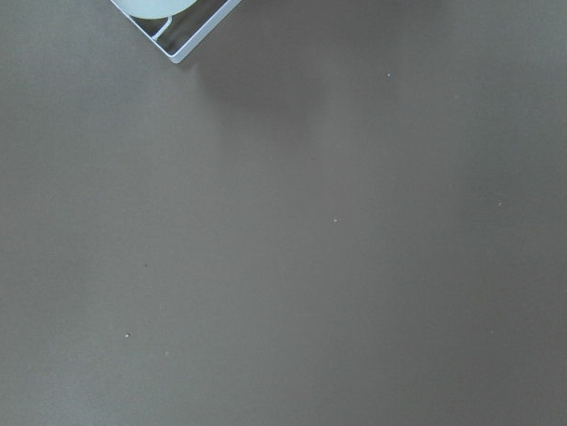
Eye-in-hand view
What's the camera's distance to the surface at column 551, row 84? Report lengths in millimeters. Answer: About 366 mm.
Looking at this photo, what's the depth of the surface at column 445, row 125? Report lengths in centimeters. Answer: The camera is 36.8 cm from the surface at column 445, row 125.
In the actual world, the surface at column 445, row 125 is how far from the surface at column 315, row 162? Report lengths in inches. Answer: About 4.5 in.
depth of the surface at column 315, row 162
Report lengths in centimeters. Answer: Around 37.2 cm.
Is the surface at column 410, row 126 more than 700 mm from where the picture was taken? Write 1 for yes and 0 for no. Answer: 0
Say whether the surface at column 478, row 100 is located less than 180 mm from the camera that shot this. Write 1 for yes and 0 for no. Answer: 0
